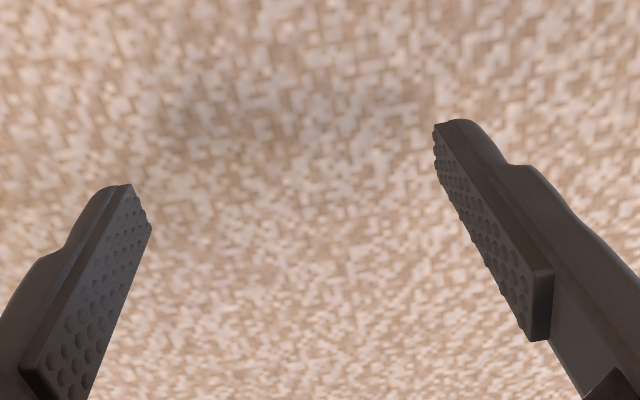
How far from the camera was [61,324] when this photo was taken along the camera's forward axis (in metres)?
0.089

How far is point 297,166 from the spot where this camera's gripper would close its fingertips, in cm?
3.3

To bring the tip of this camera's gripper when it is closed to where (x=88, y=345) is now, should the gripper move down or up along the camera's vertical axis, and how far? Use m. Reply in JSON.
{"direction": "down", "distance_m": 0.034}

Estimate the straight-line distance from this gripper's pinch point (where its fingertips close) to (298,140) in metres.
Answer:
0.031

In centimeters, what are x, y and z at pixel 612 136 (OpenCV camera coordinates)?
(9.8, -2.1, 16.8)

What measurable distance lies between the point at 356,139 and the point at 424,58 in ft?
0.107

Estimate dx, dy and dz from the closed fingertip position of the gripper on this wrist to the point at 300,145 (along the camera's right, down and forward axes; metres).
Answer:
(0.002, -0.012, 0.029)

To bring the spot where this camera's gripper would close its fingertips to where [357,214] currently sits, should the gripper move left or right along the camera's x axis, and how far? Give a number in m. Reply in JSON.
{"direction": "right", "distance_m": 0.022}

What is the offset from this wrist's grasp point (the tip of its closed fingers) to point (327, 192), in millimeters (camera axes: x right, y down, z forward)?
(11, 3, 38)

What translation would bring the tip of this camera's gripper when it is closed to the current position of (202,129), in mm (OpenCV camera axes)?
(-28, -16, 24)

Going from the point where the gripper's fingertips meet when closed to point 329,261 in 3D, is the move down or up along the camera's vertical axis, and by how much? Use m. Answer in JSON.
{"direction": "down", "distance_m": 0.029}

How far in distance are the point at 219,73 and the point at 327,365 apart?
13.3 centimetres

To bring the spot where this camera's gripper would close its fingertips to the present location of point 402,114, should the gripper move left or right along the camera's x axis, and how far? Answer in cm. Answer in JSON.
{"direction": "right", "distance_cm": 3.5}

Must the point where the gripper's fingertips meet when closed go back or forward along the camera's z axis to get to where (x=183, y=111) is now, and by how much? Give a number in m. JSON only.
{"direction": "forward", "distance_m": 0.020}

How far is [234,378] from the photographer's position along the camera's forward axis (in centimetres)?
21.8

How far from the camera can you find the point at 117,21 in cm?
14.0

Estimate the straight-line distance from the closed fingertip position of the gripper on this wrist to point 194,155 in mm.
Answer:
43

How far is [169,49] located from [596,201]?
155 mm

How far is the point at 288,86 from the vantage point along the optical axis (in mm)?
153

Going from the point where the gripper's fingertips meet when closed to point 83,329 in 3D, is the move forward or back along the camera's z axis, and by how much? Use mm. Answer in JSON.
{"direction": "back", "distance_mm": 39}
